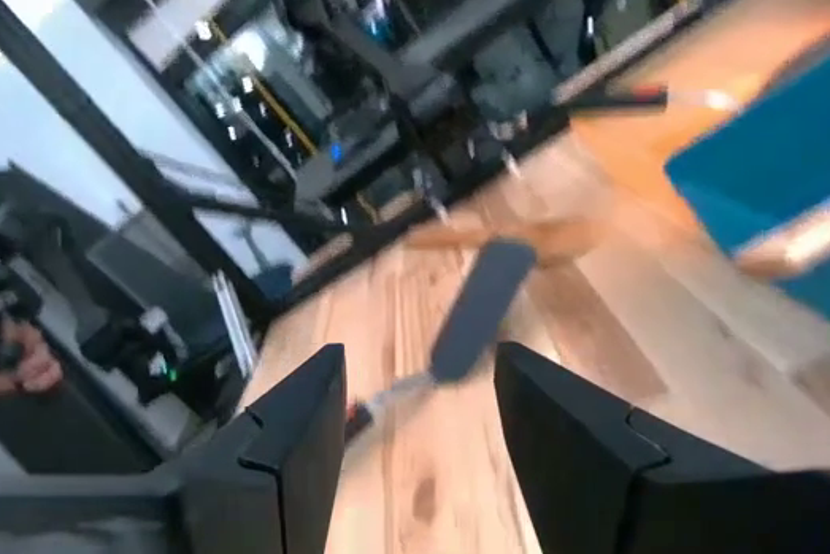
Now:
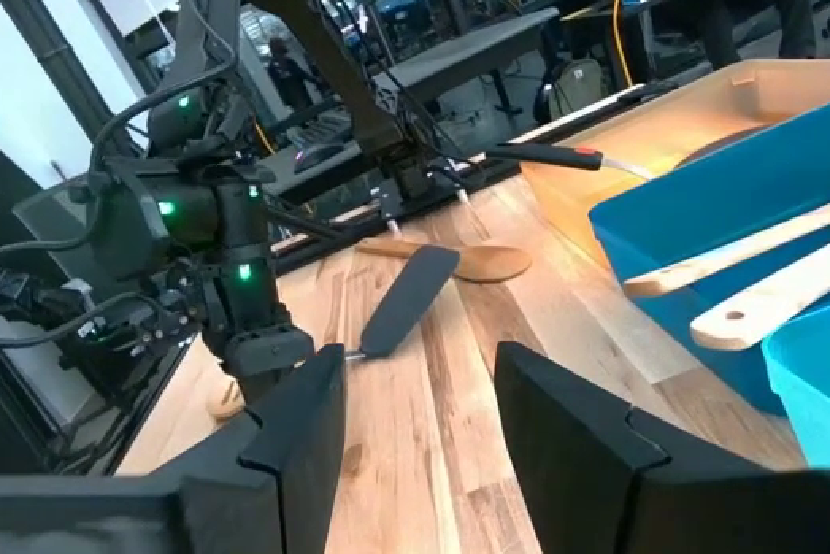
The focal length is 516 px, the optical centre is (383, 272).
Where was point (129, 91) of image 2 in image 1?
[173, 123]
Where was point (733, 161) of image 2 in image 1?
out of view
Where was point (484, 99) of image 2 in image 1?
[523, 51]
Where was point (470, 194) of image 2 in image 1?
[519, 162]
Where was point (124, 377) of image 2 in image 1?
[215, 392]
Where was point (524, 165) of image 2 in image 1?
[575, 121]
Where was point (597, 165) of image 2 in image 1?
[663, 103]
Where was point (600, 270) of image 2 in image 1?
[690, 231]
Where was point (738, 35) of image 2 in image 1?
out of view
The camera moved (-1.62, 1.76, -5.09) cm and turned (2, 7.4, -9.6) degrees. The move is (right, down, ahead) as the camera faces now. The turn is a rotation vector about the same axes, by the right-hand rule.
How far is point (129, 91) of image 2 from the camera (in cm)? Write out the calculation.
In image 1: (173, 123)
Lens distortion: small
Without the rotation = (173, 123) rotated by (-2, -7.4, 9.6) degrees = (122, 94)
Shift in x = 122 − 129 = -7 px, too small to triangulate
Depth ≈ 369.1 cm
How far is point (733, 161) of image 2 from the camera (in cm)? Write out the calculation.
In image 1: out of view, so can't triangulate
Depth ≈ 37.7 cm
